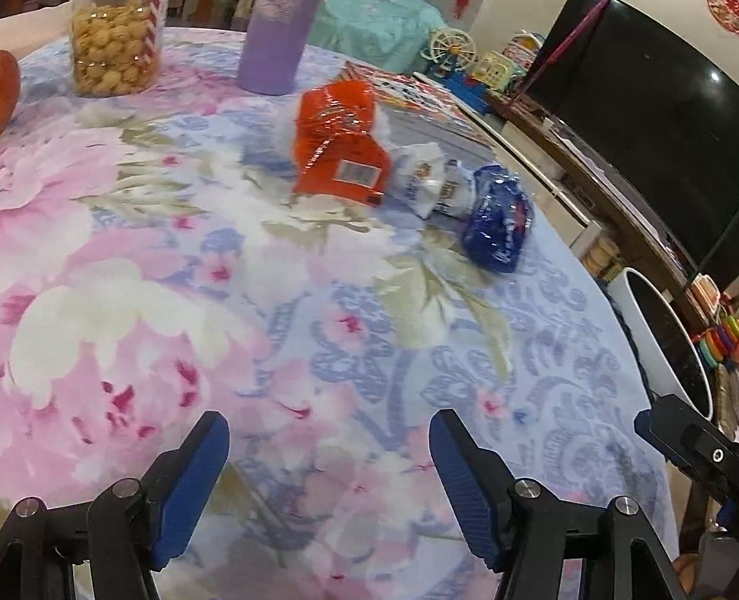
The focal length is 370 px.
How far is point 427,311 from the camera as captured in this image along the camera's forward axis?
19.6 cm

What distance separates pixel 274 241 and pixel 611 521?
0.582 ft

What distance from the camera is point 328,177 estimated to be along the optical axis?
21.5 cm

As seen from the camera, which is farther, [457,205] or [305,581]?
[457,205]

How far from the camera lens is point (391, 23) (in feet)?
4.889

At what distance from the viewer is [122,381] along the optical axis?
0.369ft

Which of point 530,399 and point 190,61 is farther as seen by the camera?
point 190,61

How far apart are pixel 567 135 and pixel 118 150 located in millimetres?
1593

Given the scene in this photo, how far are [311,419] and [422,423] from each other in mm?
50

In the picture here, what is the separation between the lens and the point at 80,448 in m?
0.090

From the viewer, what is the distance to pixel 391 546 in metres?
0.114

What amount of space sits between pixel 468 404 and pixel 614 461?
128 mm

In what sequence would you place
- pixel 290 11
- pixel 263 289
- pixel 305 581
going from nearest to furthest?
1. pixel 305 581
2. pixel 263 289
3. pixel 290 11

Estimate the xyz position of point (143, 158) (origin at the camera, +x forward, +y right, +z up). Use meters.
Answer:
(0.189, -0.138, 0.092)

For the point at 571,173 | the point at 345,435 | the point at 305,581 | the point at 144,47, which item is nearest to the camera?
the point at 305,581

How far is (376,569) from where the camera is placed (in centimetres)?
10.7

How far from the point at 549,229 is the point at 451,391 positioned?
27.5 centimetres

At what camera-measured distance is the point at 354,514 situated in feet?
0.387

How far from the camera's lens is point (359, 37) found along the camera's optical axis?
1.418 m

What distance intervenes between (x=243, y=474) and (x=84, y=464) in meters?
0.058

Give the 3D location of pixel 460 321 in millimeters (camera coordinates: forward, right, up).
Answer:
(202, 51, -12)

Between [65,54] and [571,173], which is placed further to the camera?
[571,173]

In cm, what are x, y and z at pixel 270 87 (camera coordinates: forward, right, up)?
(31.8, -9.2, 21.6)
